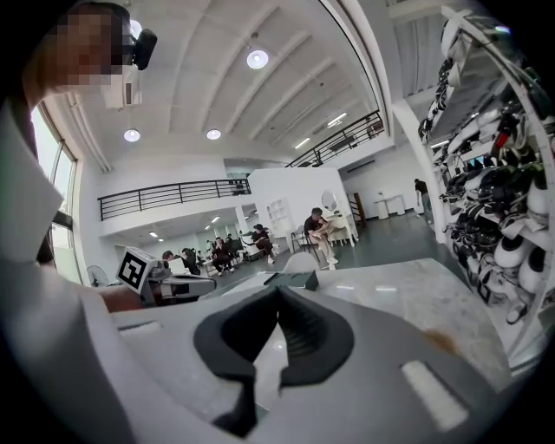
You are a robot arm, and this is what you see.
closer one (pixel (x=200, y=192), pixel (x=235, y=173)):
pixel (x=200, y=192)
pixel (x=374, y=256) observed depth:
2.14 m
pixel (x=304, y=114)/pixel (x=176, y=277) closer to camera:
pixel (x=176, y=277)
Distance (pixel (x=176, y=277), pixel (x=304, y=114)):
7.98 m
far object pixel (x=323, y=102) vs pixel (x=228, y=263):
pixel (x=323, y=102)
